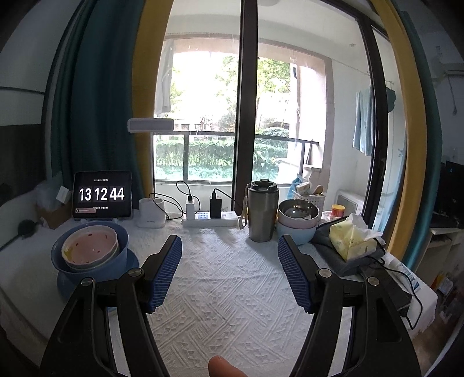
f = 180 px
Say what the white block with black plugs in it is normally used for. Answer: It is normally used to supply electricity to several plugged-in devices.
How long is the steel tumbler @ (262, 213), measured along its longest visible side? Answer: About 180 millimeters.
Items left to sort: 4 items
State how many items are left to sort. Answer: 4 items
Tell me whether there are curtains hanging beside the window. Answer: Yes, there are curtains.
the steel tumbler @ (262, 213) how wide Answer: About 78 millimeters.
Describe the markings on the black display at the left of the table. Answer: It shows large white digits reading 131244.
